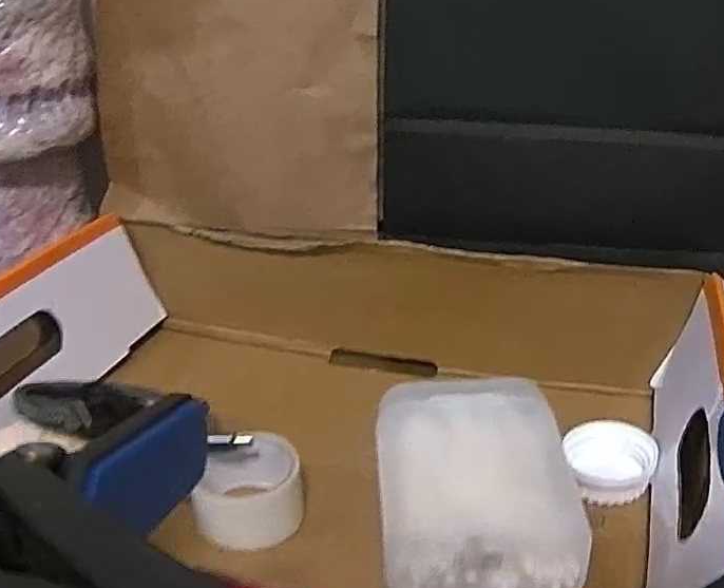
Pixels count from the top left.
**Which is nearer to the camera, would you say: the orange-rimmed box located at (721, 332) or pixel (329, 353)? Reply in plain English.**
In the depth comparison of the orange-rimmed box located at (721, 332) and pixel (329, 353), the closer one is the orange-rimmed box located at (721, 332).

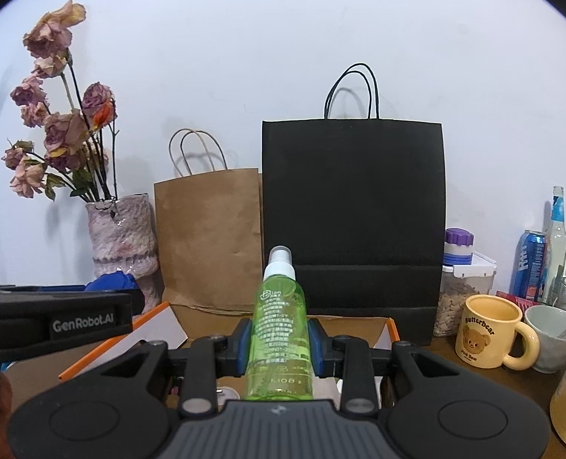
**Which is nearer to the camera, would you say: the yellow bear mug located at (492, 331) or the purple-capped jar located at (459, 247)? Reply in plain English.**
In the depth comparison of the yellow bear mug located at (492, 331) and the purple-capped jar located at (459, 247), the closer one is the yellow bear mug.

